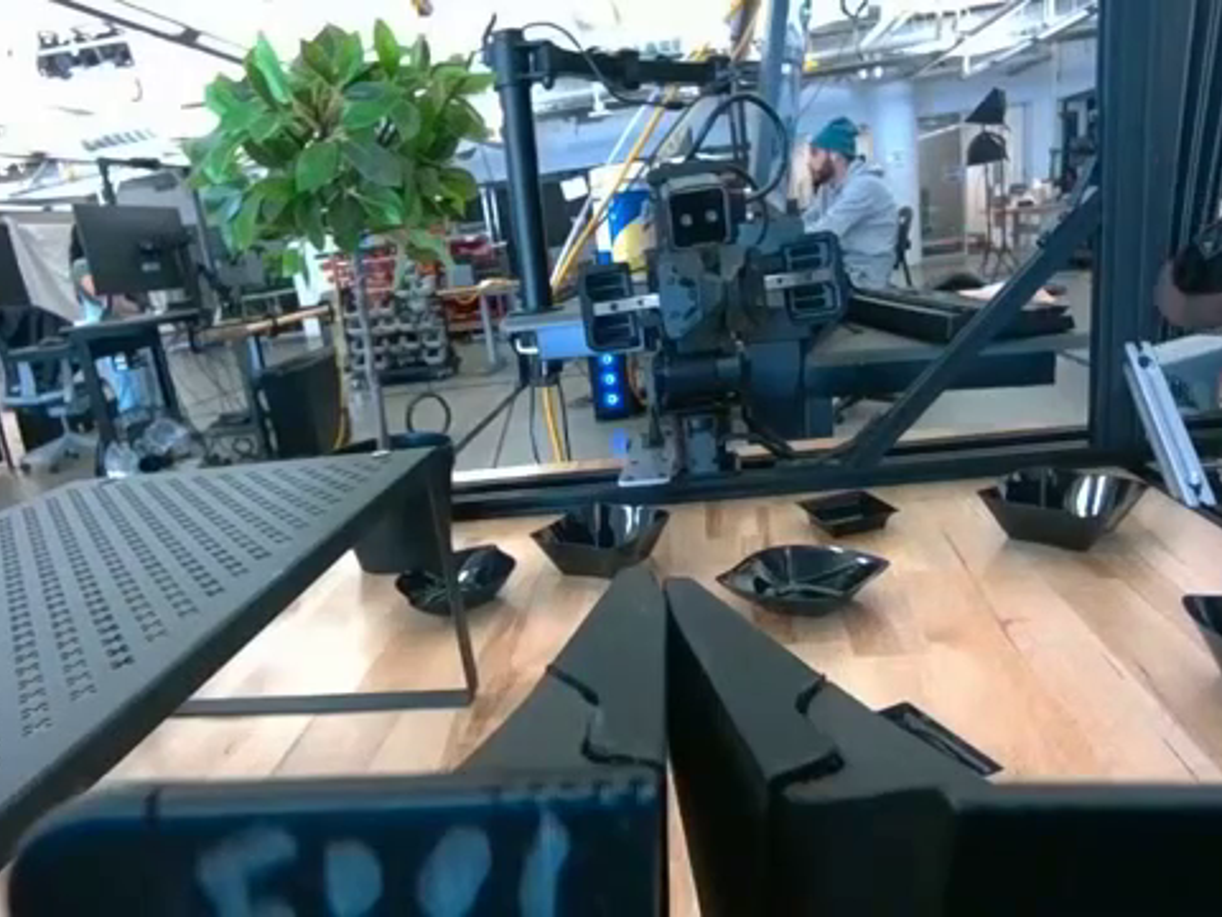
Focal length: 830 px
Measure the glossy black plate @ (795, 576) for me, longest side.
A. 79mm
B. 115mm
B. 115mm
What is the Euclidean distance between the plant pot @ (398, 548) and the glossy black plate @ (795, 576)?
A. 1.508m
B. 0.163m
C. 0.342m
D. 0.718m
C. 0.342m
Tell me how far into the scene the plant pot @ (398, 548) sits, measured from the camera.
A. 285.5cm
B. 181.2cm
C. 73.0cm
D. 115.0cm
C. 73.0cm
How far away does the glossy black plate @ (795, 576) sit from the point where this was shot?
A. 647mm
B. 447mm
A. 647mm
